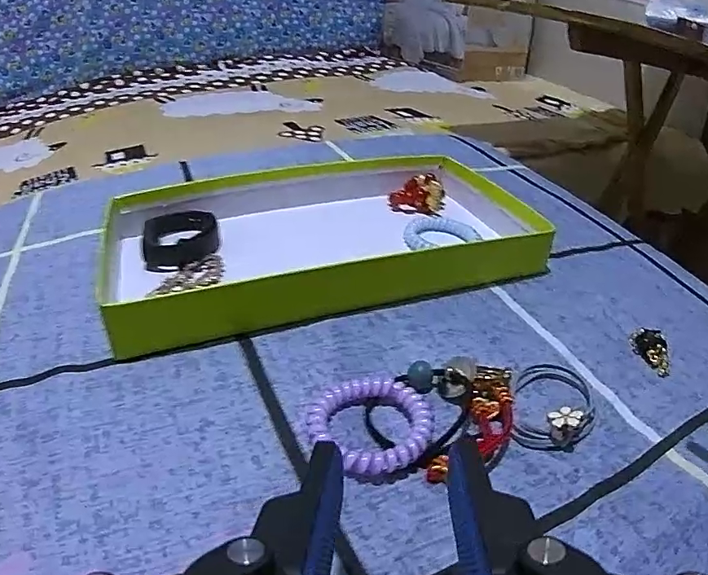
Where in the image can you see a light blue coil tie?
[441,234]

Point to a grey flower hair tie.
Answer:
(556, 410)

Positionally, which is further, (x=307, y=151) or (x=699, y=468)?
(x=307, y=151)

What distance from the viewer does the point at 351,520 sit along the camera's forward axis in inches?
6.67

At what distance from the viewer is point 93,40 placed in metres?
1.146

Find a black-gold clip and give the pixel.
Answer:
(649, 348)

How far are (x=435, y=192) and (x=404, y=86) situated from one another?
948 millimetres

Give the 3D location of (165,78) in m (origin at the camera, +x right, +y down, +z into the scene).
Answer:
(-0.531, -0.588, 1.250)

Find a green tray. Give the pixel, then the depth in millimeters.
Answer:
(319, 300), 267 millimeters

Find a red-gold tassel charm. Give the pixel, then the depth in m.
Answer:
(486, 406), 0.214 m

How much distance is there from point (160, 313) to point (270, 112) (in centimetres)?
81.0

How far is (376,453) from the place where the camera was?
0.187 metres

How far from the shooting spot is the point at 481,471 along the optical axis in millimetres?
101

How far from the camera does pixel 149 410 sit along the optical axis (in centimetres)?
21.2

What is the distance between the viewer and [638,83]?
735 mm

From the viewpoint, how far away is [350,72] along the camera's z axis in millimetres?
1359

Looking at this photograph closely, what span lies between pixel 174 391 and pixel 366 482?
101mm

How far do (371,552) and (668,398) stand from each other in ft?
0.588

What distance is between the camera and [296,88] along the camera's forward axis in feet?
3.821

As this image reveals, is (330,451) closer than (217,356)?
Yes

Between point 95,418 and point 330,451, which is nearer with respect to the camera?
point 330,451

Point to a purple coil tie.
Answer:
(368,430)

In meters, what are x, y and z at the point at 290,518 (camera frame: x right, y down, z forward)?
(-0.013, 0.043, 0.087)
